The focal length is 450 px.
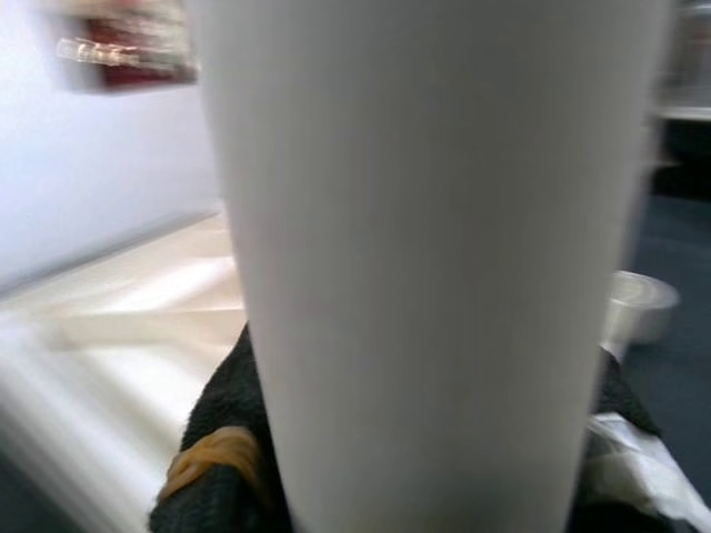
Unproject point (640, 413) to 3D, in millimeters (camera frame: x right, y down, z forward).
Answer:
(41, 22, 64)

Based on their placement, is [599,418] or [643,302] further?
[643,302]

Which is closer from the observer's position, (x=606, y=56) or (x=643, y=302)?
(x=606, y=56)

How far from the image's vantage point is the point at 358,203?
44 millimetres

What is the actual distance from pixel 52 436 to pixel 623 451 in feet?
1.02

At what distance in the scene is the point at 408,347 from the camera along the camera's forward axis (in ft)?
0.16

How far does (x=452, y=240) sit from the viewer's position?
0.04 metres

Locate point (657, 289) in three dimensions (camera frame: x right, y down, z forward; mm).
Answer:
(250, 23, 368)

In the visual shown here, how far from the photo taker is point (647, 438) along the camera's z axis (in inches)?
2.43

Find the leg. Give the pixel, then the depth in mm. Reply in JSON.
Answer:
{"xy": [433, 268], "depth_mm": 46}

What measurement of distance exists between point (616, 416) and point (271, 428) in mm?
48

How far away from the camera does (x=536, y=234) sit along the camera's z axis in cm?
4.5

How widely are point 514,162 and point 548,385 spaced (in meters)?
0.03

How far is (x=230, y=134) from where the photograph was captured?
1.91 inches

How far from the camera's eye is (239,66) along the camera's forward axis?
1.73 inches

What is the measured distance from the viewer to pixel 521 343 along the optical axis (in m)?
0.05

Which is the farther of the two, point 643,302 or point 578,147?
point 643,302

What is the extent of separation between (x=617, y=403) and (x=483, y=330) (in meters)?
0.03
